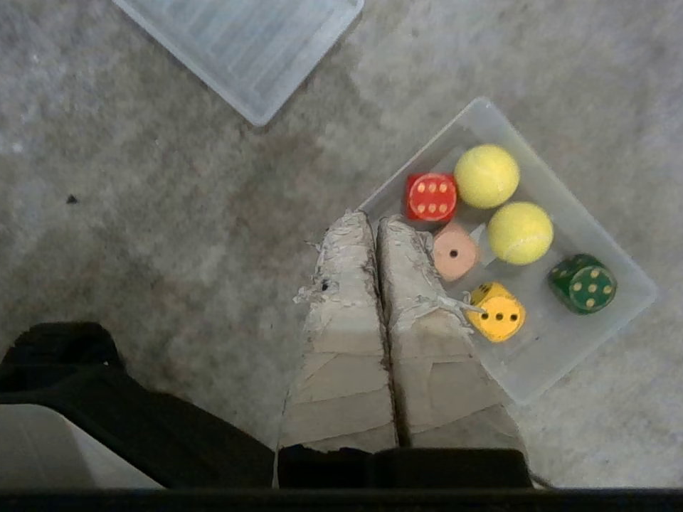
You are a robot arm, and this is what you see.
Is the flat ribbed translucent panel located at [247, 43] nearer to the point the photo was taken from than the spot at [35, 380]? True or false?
False

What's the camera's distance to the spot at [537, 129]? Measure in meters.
0.502 meters

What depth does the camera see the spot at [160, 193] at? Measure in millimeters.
527 millimeters

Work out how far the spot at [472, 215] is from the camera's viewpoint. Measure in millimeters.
506 millimeters

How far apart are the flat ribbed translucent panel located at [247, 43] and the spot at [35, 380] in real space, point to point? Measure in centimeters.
39.2 centimeters

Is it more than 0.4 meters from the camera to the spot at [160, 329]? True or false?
True

